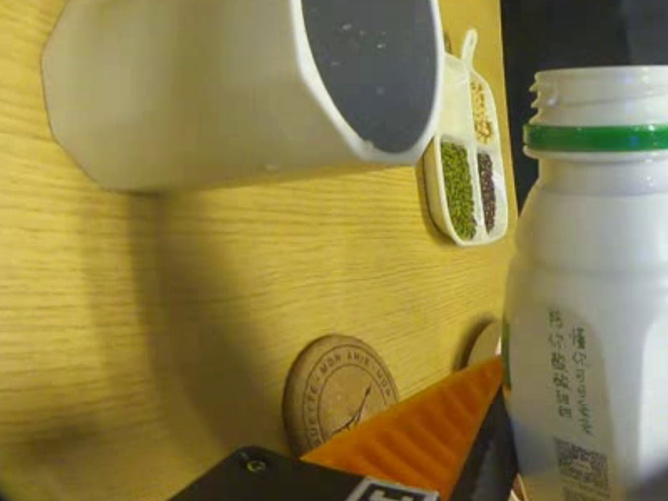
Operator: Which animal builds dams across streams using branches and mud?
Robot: The beaver
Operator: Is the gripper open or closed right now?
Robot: Can't tell, only one finger is clearly visible
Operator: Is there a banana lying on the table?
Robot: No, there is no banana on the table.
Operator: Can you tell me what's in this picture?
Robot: A wooden table holds a white container with a dark inside, a divided white dish of beans or grains and a round cork coaster, with a white bottle beside an orange gripper finger.
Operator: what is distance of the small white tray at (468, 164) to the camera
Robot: roughly 388 millimetres
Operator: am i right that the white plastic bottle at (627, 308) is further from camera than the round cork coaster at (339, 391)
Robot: no
